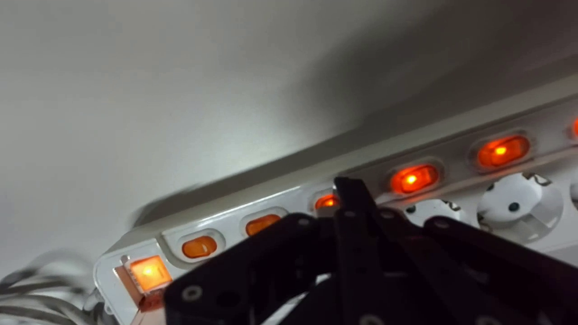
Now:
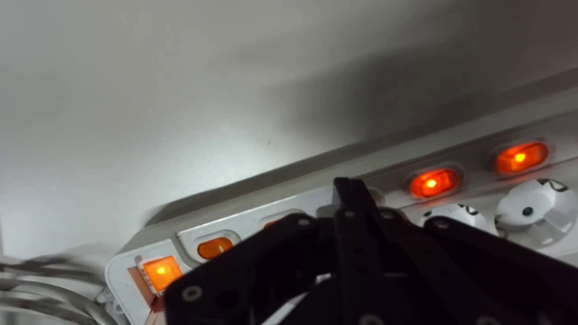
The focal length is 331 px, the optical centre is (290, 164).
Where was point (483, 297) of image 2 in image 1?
on the gripper
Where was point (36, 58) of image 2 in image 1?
out of view
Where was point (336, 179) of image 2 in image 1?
on the gripper
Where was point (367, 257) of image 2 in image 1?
on the gripper
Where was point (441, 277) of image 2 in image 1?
on the gripper
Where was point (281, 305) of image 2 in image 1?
on the gripper
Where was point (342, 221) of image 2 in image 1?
on the gripper
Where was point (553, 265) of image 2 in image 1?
on the gripper
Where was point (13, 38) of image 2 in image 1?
out of view
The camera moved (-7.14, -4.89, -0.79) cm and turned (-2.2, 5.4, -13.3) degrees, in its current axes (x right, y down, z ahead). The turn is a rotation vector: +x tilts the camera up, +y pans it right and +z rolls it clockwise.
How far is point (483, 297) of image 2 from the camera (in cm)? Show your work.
Same point in image 1: it moves with the camera, so can't triangulate
Estimated depth ≈ 7.7 cm
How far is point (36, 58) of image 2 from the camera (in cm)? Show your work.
Same point in image 1: out of view, so can't triangulate
Estimated depth ≈ 20.4 cm
